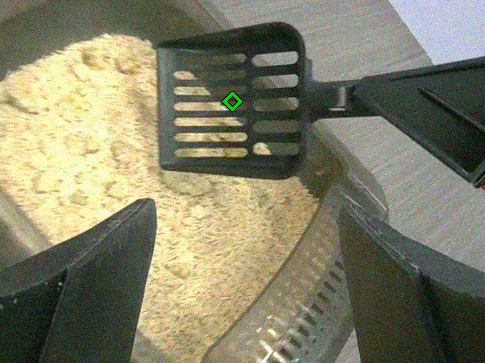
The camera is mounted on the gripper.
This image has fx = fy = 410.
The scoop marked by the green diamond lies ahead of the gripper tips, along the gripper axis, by 0.129 m.
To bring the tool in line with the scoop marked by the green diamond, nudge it left.
